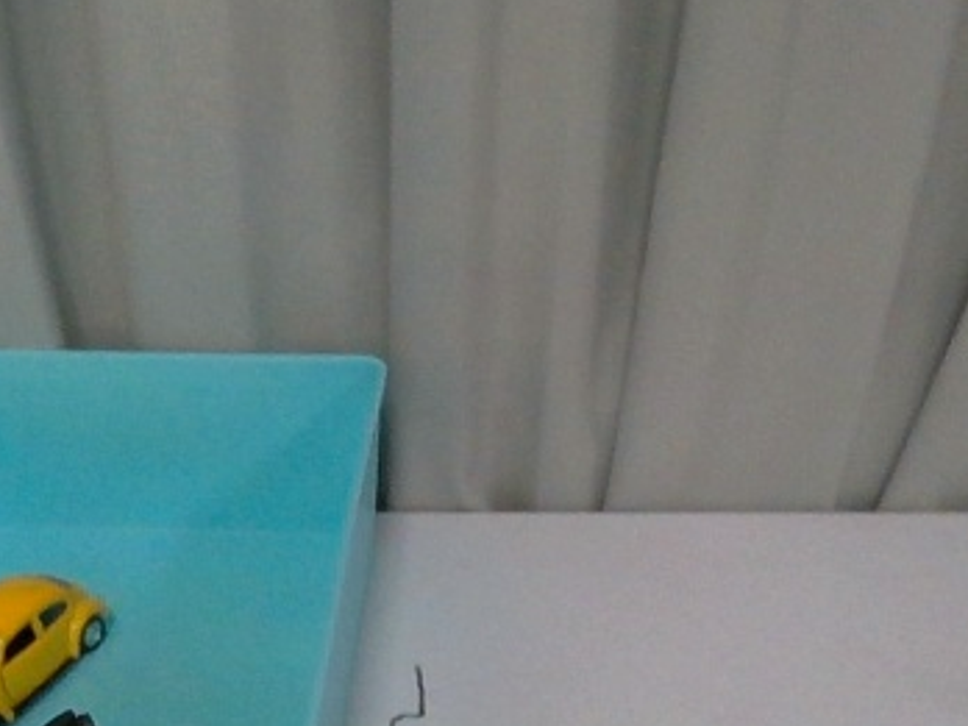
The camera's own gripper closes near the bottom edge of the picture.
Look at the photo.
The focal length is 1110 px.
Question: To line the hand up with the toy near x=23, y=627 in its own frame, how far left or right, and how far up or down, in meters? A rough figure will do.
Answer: It's 0.18 meters left and 0.21 meters down.

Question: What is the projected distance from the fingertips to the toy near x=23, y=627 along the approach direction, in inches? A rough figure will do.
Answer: 11 inches from the fingertips.

